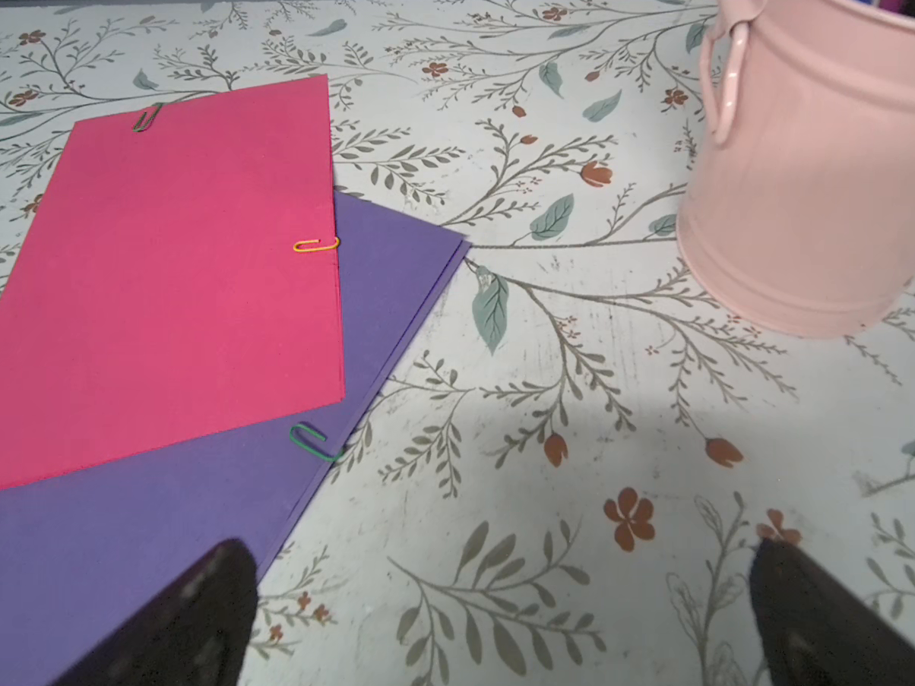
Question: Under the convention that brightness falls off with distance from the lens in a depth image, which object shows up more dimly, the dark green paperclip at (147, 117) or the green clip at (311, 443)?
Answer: the dark green paperclip

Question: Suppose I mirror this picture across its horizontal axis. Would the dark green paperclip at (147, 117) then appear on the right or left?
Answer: left

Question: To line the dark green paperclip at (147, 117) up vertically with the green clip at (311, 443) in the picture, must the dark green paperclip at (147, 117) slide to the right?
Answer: yes

